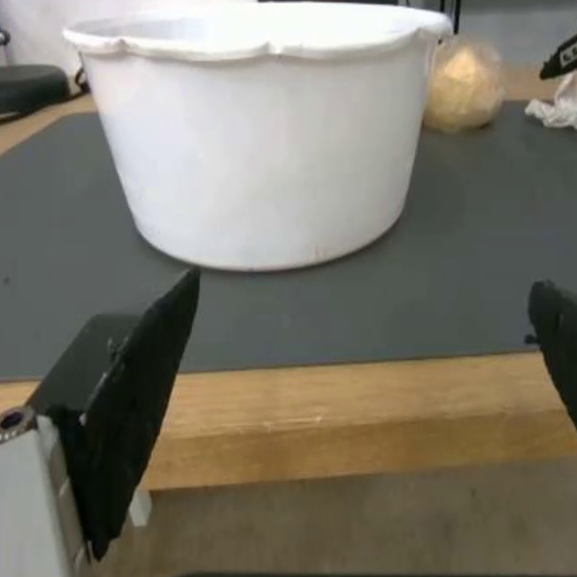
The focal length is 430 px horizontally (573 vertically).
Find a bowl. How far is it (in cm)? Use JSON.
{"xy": [260, 134], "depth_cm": 19.6}
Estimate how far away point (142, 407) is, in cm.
9.6
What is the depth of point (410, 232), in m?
0.275
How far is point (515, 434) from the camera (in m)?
0.173
